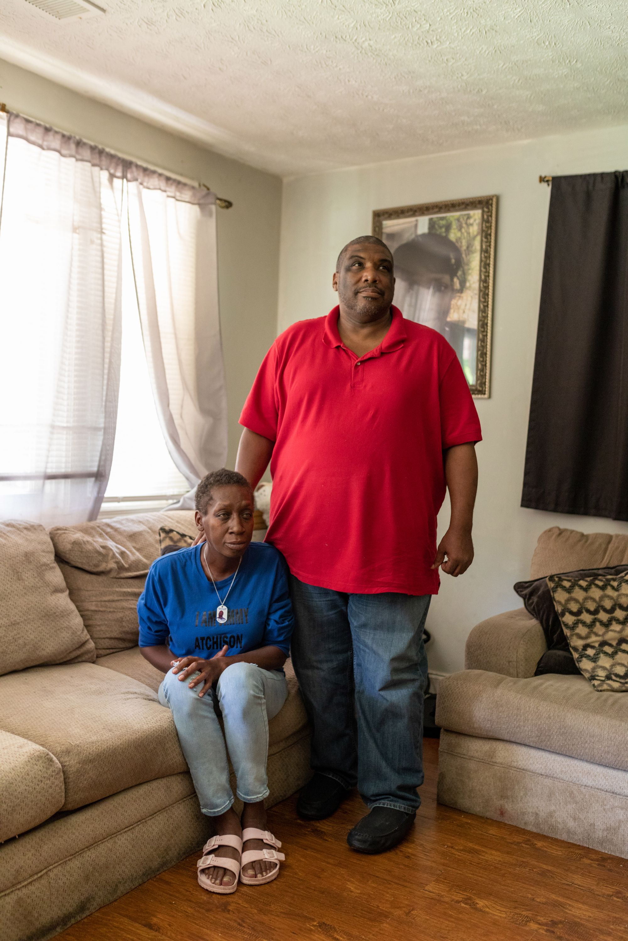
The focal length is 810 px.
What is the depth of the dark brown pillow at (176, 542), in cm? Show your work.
Opposite edges: (159, 538), (195, 538)
Actual span ≈ 12.8 cm
Span in the image = 195 − 159 = 36 px
Depth = focal length × actual span ÷ span in the image = 810 × 12.8 ÷ 36 = 288.0 cm
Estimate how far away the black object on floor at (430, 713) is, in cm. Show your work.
Opposite edges: (432, 693), (431, 737)
Actual span ≈ 17.1 cm
Span in the image = √((432 − 431)² + (737 − 693)²) = 44 px
Depth = focal length × actual span ÷ span in the image = 810 × 17.1 ÷ 44 = 314.8 cm
